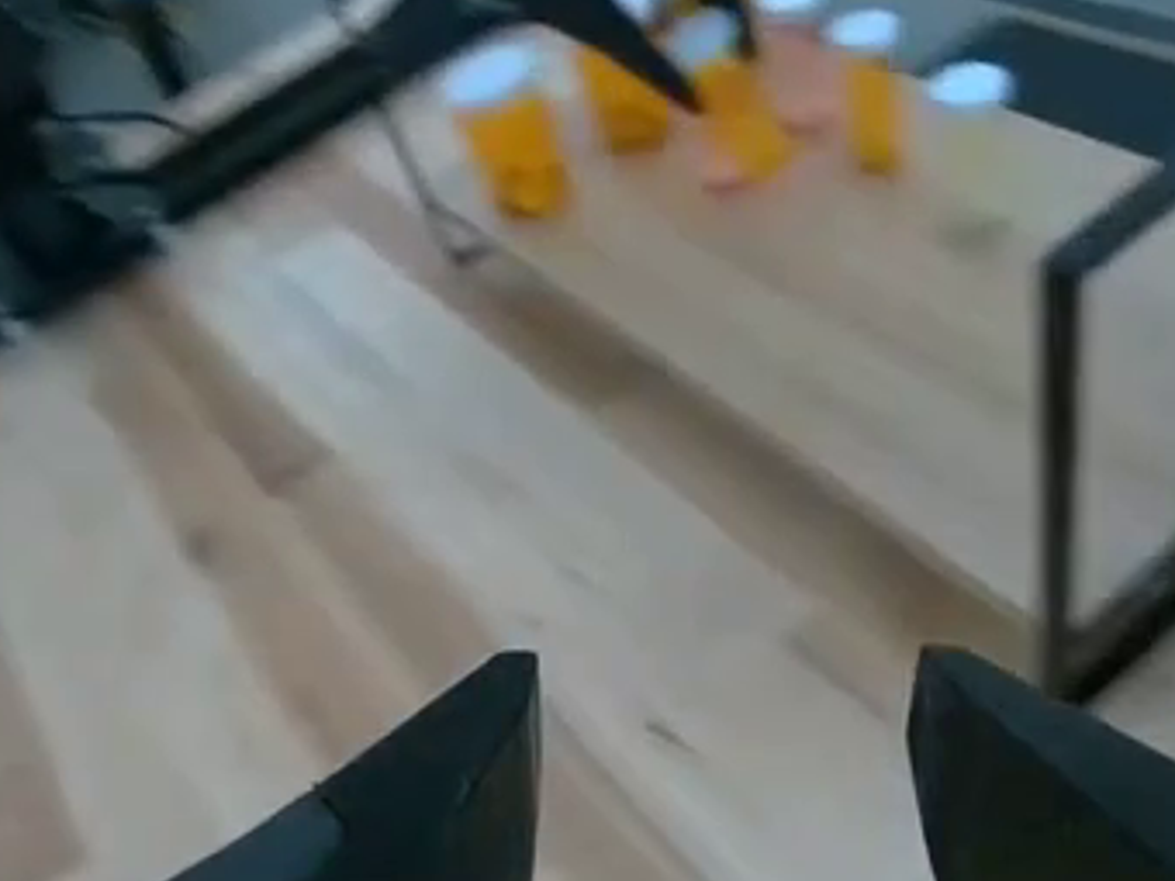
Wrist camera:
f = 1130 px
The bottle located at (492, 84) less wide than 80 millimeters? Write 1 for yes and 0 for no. 1
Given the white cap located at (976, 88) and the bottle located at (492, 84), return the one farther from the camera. The bottle
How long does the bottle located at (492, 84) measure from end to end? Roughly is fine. 8 centimeters
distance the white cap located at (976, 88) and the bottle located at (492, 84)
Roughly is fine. 21 centimeters
